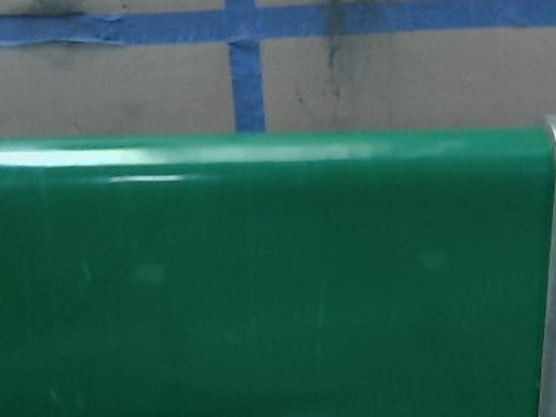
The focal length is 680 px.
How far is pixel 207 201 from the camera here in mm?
170

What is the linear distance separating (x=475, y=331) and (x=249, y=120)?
0.104m

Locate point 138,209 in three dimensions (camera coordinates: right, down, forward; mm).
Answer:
(-35, 0, 169)

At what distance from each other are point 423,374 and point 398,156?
0.194 feet

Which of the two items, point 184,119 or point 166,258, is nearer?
point 166,258

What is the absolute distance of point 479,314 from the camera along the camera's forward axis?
0.179 m

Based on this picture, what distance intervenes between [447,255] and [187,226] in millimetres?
67

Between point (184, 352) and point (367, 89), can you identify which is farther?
point (367, 89)

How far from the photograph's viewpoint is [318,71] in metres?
0.233

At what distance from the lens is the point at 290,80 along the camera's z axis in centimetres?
23.3

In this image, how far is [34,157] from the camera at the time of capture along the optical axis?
168 mm

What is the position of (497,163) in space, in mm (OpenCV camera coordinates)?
(55, -11, 171)

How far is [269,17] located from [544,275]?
120 mm

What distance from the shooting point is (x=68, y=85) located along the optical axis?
23.0cm

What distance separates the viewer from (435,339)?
0.180 meters

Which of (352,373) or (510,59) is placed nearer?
(352,373)

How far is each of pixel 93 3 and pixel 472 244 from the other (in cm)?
14.3

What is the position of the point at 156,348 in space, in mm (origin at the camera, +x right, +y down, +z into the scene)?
(-32, 36, 178)

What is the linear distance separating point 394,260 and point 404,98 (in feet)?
0.266

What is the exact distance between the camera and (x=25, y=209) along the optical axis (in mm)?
168

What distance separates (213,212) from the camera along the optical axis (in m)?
0.170
